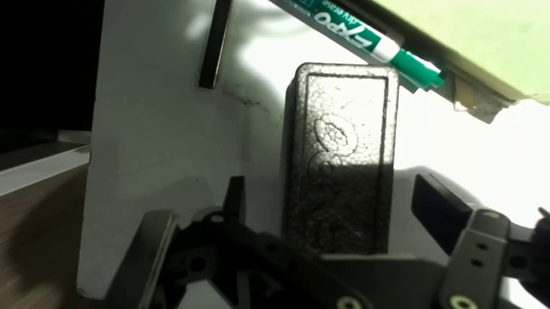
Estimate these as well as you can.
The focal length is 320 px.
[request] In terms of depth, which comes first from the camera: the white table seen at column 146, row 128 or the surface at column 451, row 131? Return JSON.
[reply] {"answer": "surface at column 451, row 131"}
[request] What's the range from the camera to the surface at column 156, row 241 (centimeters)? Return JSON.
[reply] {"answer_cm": 9.9}
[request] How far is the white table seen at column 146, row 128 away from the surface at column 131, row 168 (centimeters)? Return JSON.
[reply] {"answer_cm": 2.7}
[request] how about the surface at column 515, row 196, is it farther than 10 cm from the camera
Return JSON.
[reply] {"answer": true}
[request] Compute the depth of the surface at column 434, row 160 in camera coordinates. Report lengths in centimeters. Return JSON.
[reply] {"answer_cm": 16.7}
